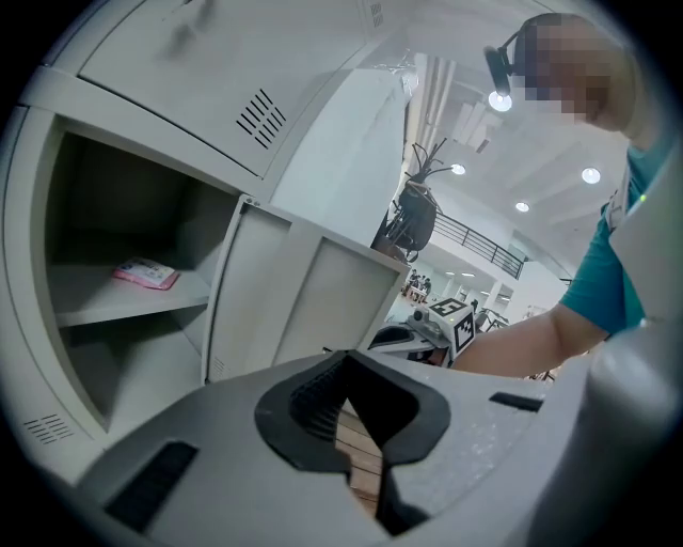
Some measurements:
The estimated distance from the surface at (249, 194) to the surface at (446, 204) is 261 inches.
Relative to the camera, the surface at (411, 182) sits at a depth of 36 inches.
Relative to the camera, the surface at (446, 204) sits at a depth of 198 inches.
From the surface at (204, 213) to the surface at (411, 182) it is 42 inches.
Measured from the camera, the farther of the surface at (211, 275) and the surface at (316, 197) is the surface at (211, 275).
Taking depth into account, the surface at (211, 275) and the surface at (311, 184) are 11 inches apart.
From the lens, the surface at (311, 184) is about 10 inches away.
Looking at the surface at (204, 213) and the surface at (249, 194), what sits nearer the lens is the surface at (249, 194).
